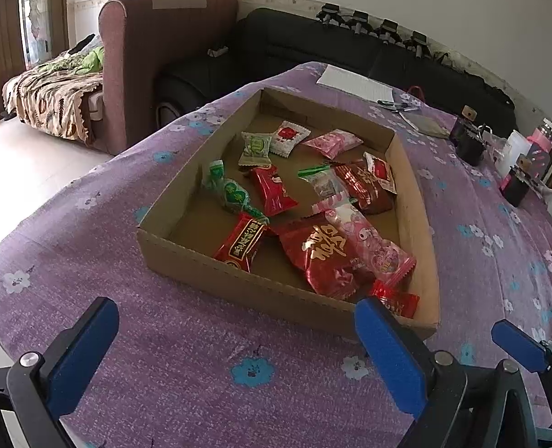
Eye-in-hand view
From the viewpoint of this photo, the purple flowered table at pixel (232, 378) is 0.14 meters away.
Relative to the camera, the point at (46, 115) sits at a depth of 1.29 meters.
In camera coordinates, the point at (45, 55) has a depth of 1.78 meters.
Subtracting the depth of the point at (122, 424) from that of the point at (114, 213) gives 0.09 meters.
The point at (246, 12) lies at roughly 1.52 meters from the camera.
